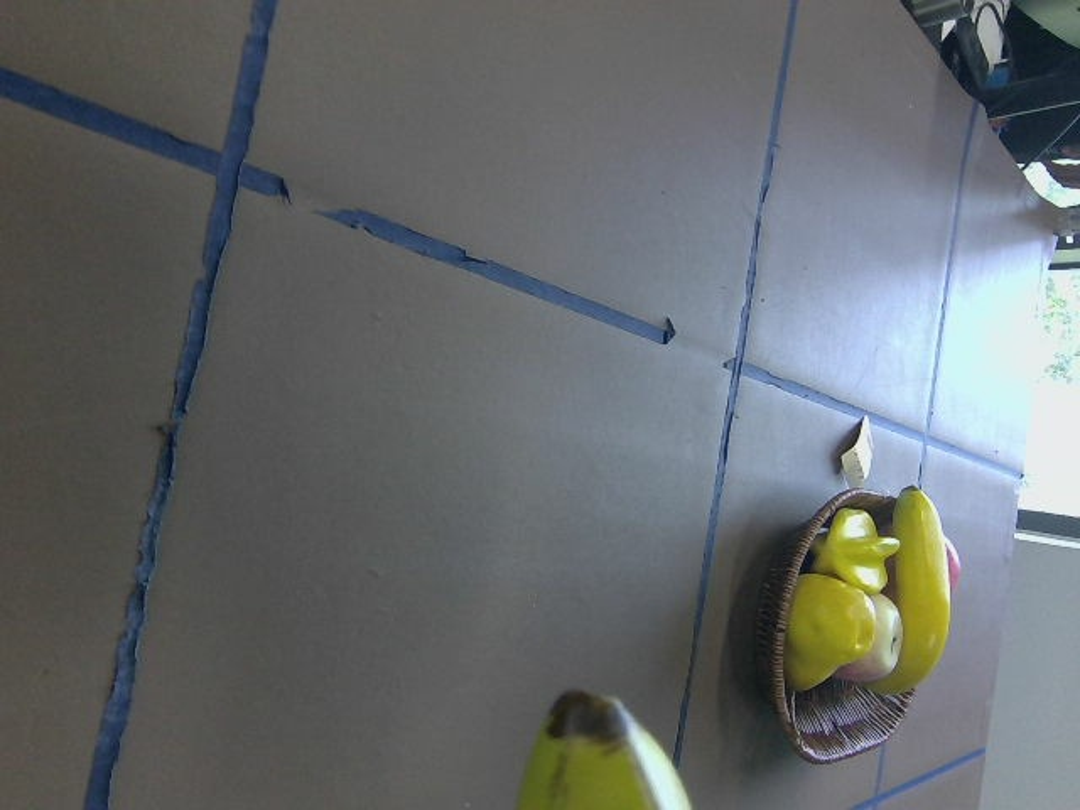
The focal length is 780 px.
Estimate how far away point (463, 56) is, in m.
0.40
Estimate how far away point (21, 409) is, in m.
0.27
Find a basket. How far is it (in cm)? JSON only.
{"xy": [834, 721], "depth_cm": 68.7}
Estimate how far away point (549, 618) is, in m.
0.47
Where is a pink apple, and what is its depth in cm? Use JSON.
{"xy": [874, 665], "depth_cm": 63.2}
